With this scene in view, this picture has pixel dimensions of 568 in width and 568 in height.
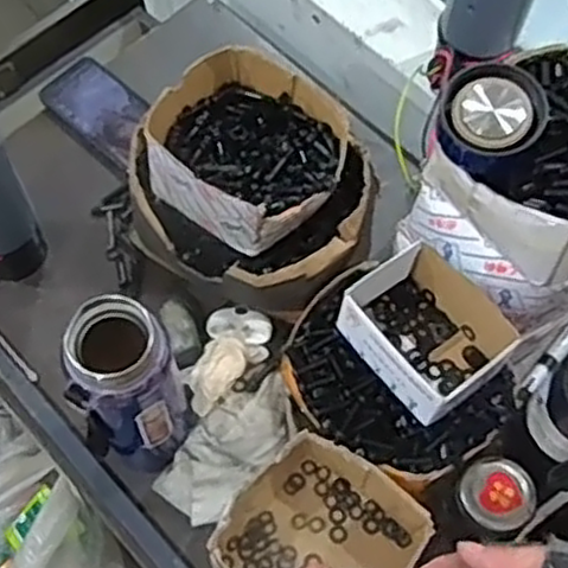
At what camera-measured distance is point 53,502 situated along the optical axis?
85.5cm

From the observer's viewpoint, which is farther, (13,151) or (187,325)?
(13,151)

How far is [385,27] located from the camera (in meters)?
0.877

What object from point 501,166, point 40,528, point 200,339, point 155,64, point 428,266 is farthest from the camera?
point 155,64

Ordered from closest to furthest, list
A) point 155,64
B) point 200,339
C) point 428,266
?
point 428,266, point 200,339, point 155,64

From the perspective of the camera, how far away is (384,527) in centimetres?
71.2

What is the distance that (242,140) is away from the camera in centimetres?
78.0

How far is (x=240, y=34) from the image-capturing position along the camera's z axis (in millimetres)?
948

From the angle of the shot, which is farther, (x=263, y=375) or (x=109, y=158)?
(x=109, y=158)

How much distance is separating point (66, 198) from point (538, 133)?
49.9cm

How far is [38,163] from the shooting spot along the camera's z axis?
885mm

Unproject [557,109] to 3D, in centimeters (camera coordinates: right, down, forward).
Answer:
(19.3, -12.3, 59.8)

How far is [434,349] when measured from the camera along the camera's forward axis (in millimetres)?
690

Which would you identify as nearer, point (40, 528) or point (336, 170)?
point (336, 170)

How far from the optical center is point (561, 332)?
31.20 inches

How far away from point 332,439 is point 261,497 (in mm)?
92

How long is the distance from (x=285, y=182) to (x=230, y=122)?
0.099 meters

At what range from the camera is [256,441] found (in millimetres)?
720

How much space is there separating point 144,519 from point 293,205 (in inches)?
11.95

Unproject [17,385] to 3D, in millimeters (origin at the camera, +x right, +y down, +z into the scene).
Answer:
(-252, 96, 758)

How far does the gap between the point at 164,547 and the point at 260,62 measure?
0.445 metres

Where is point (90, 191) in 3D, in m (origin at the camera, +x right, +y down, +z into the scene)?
(-0.205, -0.098, 0.863)

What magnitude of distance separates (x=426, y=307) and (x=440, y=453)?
12.4 centimetres
